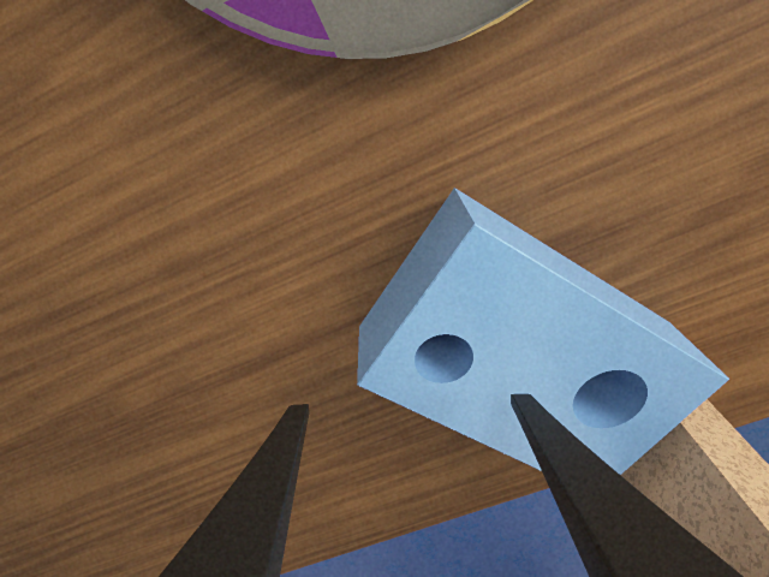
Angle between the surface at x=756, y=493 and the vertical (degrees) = 0
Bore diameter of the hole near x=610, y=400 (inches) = 1.2
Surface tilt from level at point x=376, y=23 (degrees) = 33
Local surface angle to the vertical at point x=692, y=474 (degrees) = 0
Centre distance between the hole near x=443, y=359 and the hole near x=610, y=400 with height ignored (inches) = 2.9
